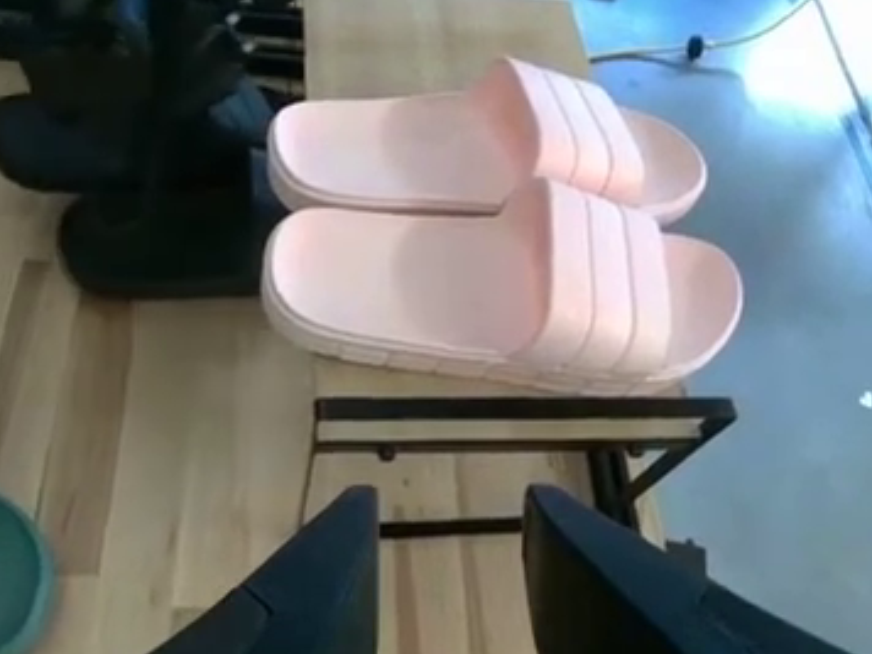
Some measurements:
Q1. For alignment with the pink slides at (x=508, y=219), is a rightward move of the end effector required?
A1. Yep

Q2. gripper pushed 160 mm where it points... still short of the pink slides at (x=508, y=219)?
A2. Yep

